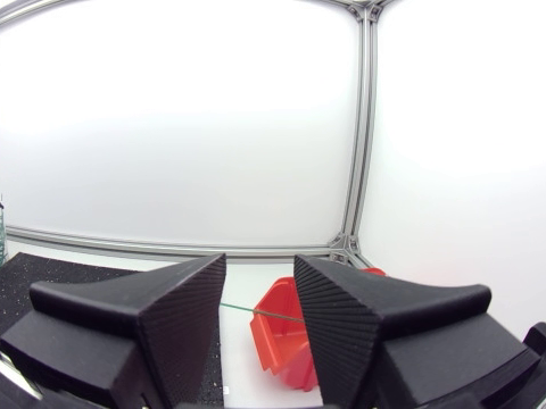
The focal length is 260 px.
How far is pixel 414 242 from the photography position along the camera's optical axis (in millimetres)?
486

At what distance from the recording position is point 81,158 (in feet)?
1.84

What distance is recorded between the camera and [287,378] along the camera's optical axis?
290mm

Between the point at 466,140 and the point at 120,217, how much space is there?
2.703ft

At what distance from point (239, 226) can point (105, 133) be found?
450 millimetres

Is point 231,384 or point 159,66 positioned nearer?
point 231,384

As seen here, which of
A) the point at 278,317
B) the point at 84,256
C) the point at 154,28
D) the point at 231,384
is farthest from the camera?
the point at 84,256

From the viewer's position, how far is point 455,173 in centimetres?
37.7

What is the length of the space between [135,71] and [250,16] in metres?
0.34

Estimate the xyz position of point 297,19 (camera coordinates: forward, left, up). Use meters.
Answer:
(0.571, -0.072, 0.500)

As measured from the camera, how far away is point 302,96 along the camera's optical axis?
0.64 meters

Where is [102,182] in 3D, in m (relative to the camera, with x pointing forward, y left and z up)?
(0.594, 0.462, 0.055)

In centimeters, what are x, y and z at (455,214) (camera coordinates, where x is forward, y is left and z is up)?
(37.7, -32.5, -2.1)

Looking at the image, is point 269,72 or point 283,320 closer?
point 283,320

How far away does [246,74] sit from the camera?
1.949ft

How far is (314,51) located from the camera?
606 millimetres

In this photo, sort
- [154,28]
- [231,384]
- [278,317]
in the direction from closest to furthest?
[231,384] → [278,317] → [154,28]

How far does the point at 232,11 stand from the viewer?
0.54 metres

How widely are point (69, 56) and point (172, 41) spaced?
321 mm

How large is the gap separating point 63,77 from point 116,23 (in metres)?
0.22

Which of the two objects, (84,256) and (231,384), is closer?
(231,384)

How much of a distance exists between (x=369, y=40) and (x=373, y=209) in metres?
0.47

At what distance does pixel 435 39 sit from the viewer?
1.218 feet
